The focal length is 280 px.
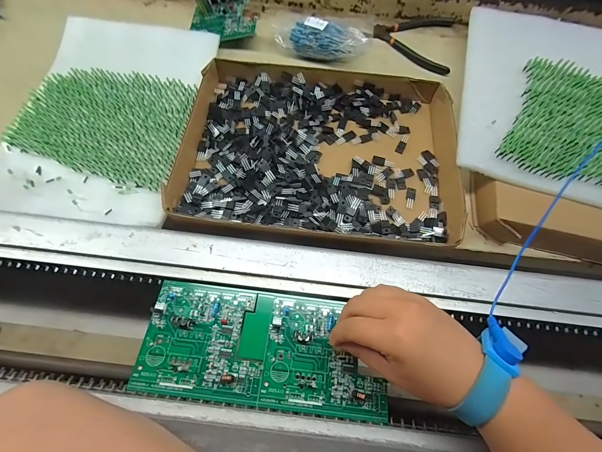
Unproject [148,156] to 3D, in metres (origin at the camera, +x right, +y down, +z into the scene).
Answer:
(-0.179, -0.082, 0.333)

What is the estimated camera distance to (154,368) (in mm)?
245

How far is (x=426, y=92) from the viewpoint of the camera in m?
0.382

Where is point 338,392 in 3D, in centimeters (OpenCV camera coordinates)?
(3.2, 14.2, 24.4)

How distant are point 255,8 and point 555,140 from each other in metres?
0.470

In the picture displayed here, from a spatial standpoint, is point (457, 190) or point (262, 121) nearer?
point (457, 190)

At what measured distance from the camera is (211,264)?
27.9cm

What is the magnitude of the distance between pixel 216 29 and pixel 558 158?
1.593 ft

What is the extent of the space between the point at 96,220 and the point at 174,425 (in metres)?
0.216

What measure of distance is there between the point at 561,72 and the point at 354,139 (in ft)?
0.899

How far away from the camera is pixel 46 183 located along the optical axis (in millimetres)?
320

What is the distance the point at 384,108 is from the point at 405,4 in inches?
8.42

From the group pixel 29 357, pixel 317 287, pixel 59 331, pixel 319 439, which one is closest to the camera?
pixel 319 439

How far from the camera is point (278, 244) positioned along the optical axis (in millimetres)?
292

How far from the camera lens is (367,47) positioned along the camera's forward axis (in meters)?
0.440

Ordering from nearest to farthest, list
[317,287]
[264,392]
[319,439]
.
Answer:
[319,439]
[264,392]
[317,287]

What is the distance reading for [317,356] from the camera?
0.841 feet

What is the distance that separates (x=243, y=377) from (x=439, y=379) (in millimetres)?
155

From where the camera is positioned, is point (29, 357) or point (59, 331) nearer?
point (29, 357)

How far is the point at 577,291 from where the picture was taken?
0.940 feet

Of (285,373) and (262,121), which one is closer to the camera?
(285,373)

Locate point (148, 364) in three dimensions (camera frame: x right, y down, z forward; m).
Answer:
(-0.132, 0.120, 0.246)

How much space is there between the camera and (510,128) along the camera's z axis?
33.2cm
